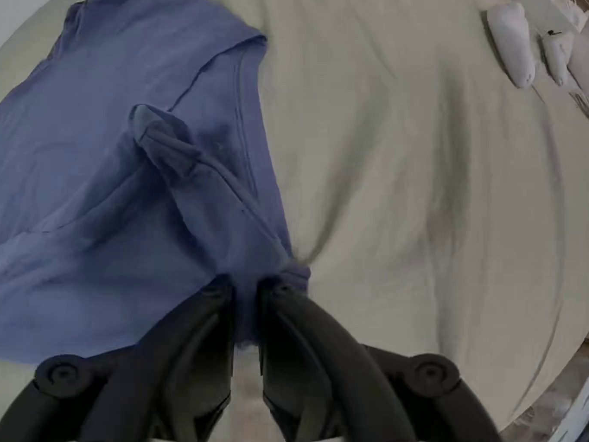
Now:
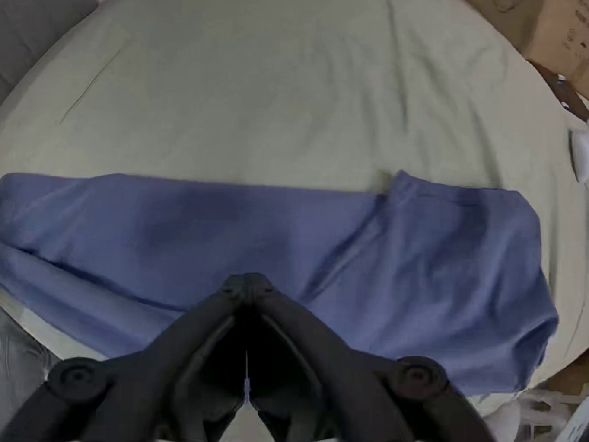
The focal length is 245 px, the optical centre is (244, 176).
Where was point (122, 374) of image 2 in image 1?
on the gripper
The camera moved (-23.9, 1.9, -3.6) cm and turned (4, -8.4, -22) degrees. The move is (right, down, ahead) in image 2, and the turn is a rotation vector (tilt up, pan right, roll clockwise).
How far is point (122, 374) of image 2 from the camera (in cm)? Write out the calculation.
Match in image 1: it moves with the camera, so can't triangulate
Estimated depth ≈ 4.1 cm
